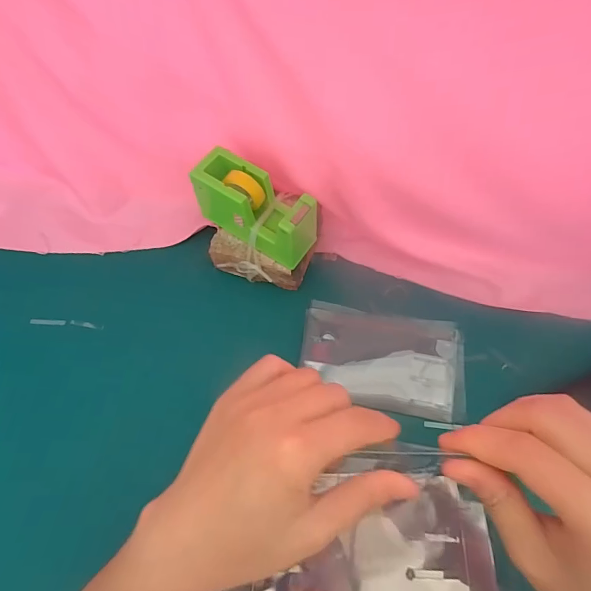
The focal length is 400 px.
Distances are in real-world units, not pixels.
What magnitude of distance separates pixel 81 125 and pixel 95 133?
1.6 centimetres

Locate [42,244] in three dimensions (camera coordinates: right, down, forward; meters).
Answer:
(-0.325, -0.066, 0.512)

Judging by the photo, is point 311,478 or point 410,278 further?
point 410,278

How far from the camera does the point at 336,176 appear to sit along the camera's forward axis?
409 millimetres

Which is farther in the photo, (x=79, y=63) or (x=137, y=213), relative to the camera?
(x=137, y=213)

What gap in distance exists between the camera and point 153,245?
1.677ft

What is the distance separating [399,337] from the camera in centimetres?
43.8

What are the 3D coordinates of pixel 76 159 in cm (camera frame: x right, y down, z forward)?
(-26.8, -16.7, 47.9)

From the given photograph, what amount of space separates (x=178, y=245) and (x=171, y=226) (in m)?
0.026

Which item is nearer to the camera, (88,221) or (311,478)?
(311,478)

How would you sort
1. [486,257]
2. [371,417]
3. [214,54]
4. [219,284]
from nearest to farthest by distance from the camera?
[371,417] → [214,54] → [486,257] → [219,284]

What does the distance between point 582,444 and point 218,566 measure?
6.59 inches

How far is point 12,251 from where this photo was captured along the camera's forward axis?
1.709ft

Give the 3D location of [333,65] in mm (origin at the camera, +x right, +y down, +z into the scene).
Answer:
(33, -200, 332)

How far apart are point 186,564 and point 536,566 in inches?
6.17

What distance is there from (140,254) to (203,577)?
1.351 ft

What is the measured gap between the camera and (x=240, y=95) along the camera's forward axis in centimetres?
37.9

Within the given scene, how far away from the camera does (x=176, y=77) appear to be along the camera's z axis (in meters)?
0.389

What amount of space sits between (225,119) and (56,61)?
183 mm

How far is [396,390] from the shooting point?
1.382 feet

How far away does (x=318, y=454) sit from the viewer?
17.7cm

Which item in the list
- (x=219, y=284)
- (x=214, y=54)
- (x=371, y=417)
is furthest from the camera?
(x=219, y=284)

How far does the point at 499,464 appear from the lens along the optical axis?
18.0cm
